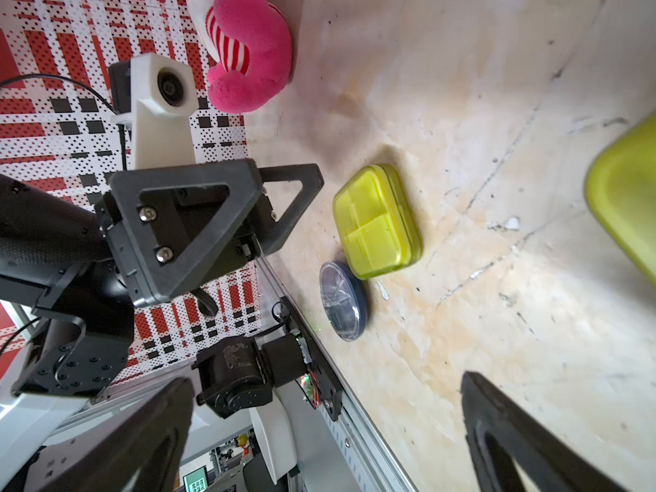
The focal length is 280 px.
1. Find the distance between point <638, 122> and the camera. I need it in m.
~0.090 m
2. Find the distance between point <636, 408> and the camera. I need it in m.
~0.106 m
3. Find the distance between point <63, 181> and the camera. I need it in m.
~0.465 m
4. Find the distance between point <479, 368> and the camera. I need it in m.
~0.163 m
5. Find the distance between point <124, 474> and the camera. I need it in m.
~0.068 m
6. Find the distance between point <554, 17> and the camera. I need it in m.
~0.102 m
